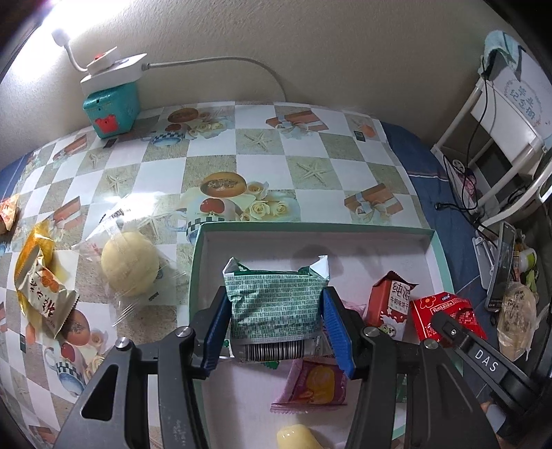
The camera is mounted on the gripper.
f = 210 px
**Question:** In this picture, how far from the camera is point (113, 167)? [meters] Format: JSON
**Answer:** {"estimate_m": 0.222}

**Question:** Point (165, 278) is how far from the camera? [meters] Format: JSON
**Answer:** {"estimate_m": 0.178}

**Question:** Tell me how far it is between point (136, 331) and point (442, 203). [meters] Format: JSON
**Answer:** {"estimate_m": 0.491}

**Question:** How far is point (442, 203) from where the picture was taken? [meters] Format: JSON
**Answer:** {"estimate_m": 0.304}

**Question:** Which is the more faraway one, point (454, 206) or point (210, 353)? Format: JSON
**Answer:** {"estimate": "point (454, 206)"}

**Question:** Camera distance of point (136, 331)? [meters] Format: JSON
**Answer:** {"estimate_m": 0.150}

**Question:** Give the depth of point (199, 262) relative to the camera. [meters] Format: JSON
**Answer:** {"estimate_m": 0.169}

